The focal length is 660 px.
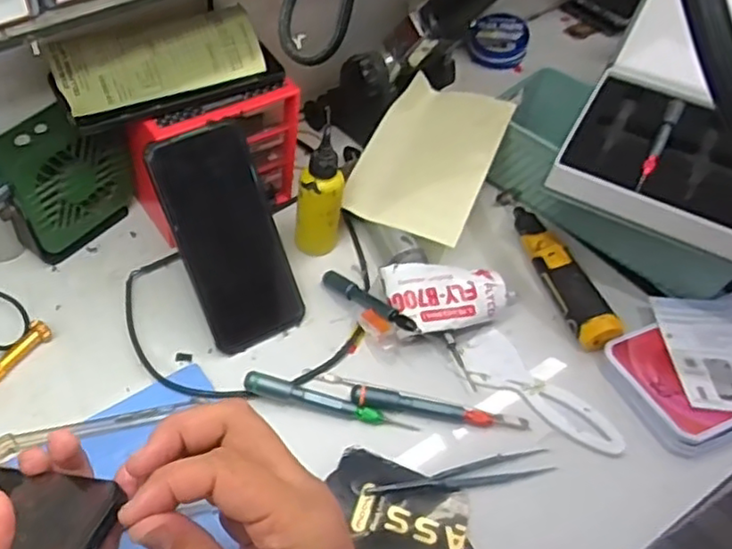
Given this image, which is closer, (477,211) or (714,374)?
(714,374)

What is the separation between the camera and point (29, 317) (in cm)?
47.5

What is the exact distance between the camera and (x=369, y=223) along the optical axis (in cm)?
55.8

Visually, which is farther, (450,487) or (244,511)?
(450,487)

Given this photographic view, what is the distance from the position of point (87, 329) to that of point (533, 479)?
0.339m

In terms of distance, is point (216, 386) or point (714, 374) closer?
point (216, 386)

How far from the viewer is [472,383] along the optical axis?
1.634 feet

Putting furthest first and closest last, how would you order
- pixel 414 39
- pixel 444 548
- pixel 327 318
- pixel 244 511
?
pixel 414 39 > pixel 327 318 > pixel 444 548 > pixel 244 511

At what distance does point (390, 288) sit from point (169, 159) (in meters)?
0.192

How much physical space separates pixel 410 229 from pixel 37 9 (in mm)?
318

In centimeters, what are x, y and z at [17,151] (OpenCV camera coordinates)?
(-25.5, -9.0, 44.9)

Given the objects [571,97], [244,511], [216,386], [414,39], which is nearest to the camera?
[244,511]

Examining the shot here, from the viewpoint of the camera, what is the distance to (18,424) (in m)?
0.425

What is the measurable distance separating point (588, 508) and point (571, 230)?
0.252 m

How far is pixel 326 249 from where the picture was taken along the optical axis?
558 millimetres

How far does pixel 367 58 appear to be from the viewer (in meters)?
0.590

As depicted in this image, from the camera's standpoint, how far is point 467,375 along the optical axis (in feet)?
1.653

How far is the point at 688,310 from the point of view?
55.9 centimetres

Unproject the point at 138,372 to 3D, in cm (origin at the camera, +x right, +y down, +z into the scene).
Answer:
(-16.9, 7.3, 46.4)

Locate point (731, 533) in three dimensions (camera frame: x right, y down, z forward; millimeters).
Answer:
(637, 465, 1274)

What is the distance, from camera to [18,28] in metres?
0.322

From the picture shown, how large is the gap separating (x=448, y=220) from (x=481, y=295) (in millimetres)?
69

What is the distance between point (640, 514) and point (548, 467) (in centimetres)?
6.7
